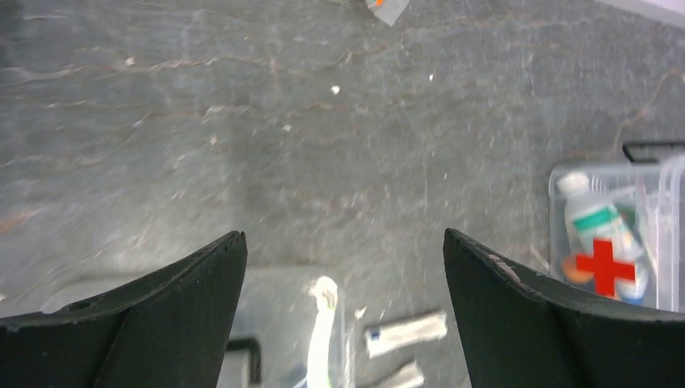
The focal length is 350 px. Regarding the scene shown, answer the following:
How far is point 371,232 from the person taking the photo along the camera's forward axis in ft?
1.058

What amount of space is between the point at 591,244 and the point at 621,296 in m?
0.053

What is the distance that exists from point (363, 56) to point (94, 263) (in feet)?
0.888

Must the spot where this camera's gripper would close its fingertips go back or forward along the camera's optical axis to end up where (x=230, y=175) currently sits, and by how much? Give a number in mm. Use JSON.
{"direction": "forward", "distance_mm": 131}

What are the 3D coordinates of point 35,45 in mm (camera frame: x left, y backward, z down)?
(212, -235, -102)

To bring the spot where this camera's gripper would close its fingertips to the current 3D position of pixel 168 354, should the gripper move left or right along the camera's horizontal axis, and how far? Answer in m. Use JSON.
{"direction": "left", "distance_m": 0.042}

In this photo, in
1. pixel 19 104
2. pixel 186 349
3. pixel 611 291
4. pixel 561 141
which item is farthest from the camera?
pixel 561 141

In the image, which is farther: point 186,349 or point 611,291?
point 611,291

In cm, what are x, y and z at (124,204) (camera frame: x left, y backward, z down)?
(16.6, -25.7, 0.7)

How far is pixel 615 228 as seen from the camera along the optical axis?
343 millimetres

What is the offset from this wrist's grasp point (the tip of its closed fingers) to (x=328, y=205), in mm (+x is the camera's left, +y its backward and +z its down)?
(15, -159, -9)

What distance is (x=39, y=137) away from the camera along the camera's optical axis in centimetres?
23.8

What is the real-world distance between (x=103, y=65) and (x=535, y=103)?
15.90 inches

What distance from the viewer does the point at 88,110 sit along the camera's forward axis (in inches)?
9.71

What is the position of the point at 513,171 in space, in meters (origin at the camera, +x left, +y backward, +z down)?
(-0.177, -0.374, -0.025)

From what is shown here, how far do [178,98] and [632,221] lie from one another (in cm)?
43.1

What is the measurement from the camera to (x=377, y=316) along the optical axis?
1.077ft

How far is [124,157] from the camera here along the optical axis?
25.5 centimetres

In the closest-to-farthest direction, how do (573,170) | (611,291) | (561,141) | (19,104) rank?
(19,104) < (611,291) < (573,170) < (561,141)

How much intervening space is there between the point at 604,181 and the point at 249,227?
1.129 ft

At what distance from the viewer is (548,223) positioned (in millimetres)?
393

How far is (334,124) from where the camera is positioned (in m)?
0.307

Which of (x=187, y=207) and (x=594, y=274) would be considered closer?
(x=187, y=207)

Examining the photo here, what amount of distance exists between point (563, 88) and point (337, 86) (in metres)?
0.269

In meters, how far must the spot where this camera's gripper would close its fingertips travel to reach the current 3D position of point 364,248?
0.175

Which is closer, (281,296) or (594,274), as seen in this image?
(281,296)

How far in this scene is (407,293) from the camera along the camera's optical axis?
338mm
